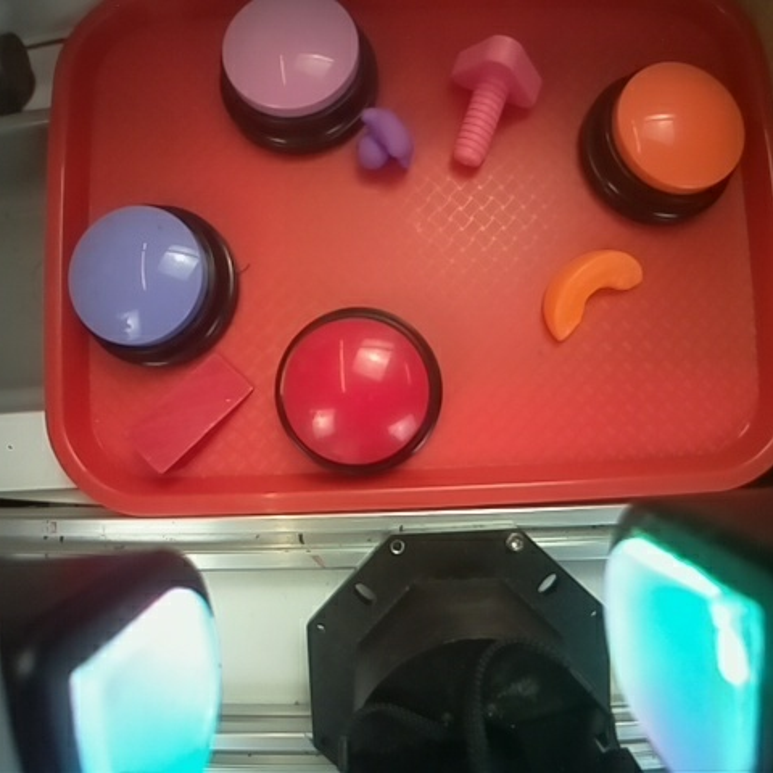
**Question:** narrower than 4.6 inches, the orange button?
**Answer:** yes

